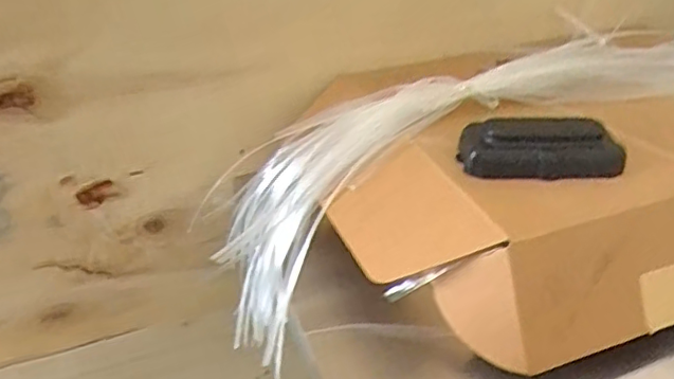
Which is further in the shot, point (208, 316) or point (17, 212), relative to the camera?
point (208, 316)

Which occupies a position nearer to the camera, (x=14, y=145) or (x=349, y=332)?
(x=349, y=332)

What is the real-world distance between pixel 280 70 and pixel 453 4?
16.9cm

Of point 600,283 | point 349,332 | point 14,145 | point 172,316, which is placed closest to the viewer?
point 600,283

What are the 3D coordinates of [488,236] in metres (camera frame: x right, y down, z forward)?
(0.090, 0.028, 0.368)

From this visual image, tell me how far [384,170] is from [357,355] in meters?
0.130

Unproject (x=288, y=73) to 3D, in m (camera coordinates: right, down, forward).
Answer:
(-0.041, -0.097, 0.530)

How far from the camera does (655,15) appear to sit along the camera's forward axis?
646 millimetres

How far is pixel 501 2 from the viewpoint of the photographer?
0.583 metres

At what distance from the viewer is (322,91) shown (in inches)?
21.74

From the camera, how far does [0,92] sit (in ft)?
1.477

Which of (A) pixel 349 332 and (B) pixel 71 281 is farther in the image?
(B) pixel 71 281

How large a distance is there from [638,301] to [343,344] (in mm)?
194

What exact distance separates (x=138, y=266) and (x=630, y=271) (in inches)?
17.02

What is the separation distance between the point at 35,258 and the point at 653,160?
50.2 cm

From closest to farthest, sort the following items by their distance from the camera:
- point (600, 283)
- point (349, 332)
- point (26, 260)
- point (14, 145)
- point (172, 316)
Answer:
1. point (600, 283)
2. point (349, 332)
3. point (14, 145)
4. point (26, 260)
5. point (172, 316)

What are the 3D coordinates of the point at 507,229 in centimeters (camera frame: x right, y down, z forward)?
(10.1, 2.4, 36.9)

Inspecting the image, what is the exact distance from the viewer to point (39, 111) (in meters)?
0.470

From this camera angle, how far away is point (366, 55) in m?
0.556

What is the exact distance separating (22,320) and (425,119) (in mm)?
413

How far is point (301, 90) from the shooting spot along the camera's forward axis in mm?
549

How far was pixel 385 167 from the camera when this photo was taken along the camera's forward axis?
0.447m

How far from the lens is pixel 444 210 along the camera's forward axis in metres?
0.395
